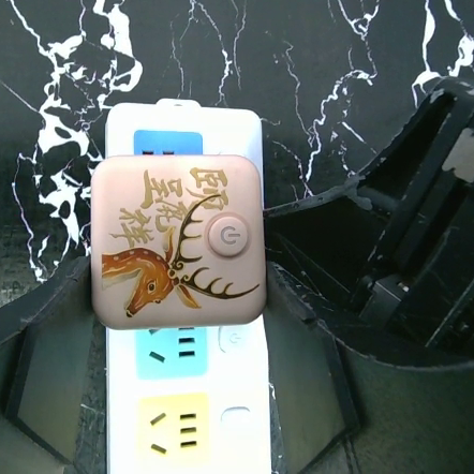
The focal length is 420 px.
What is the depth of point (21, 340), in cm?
8.0
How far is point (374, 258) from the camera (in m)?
0.117
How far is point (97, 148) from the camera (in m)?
0.234
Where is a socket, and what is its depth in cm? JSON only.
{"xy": [167, 353], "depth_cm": 18.4}
